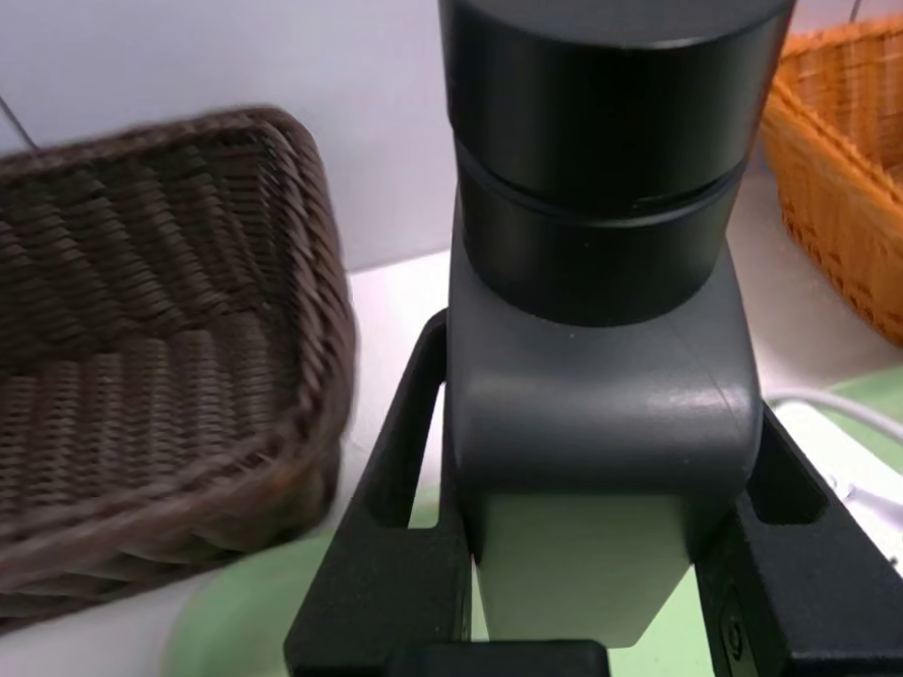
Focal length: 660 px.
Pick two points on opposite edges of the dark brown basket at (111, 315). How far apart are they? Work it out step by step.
Real size ≈ 18.6 cm
Opposite edges: (39, 153), (129, 594)
Apparent size = √((129 - 39)² + (594 - 153)²) = 450 px
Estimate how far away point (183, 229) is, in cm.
30.8
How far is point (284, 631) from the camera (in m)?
0.241
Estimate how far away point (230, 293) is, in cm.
33.8
